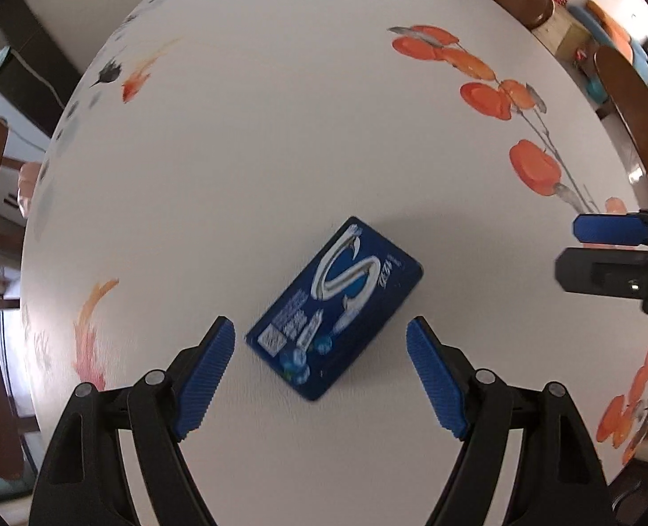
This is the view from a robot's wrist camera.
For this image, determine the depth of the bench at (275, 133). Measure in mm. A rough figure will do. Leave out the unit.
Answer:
182
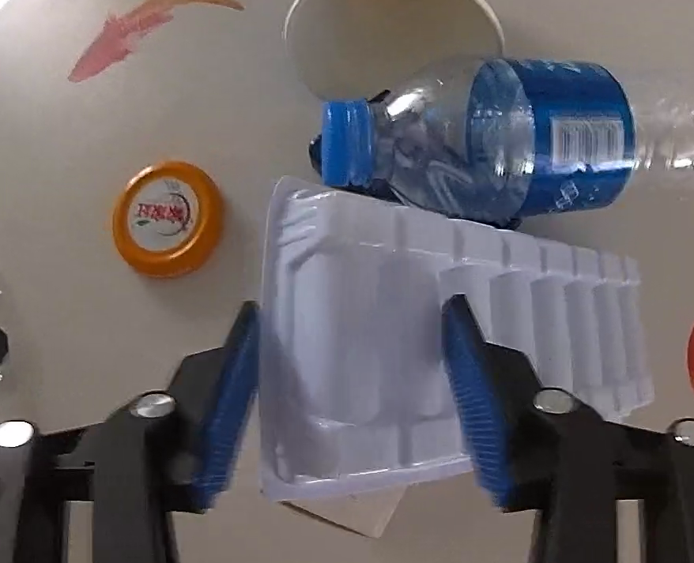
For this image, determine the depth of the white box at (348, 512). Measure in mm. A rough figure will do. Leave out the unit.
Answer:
200
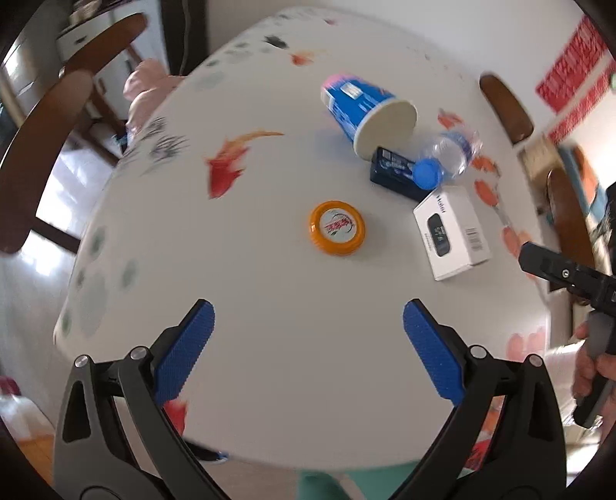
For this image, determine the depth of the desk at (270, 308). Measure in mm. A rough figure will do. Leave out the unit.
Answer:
198
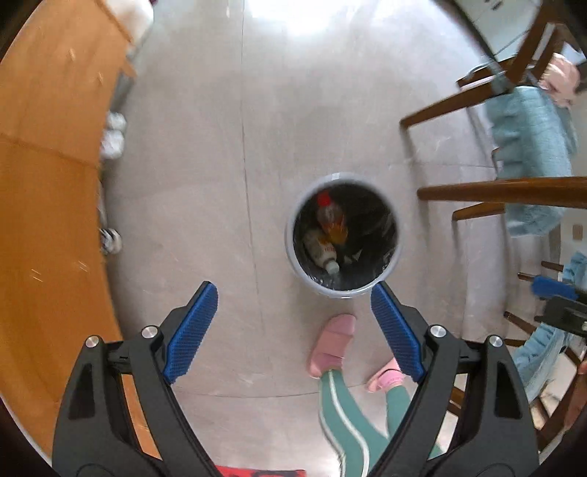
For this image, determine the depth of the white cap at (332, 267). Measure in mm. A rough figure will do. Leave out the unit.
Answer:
525
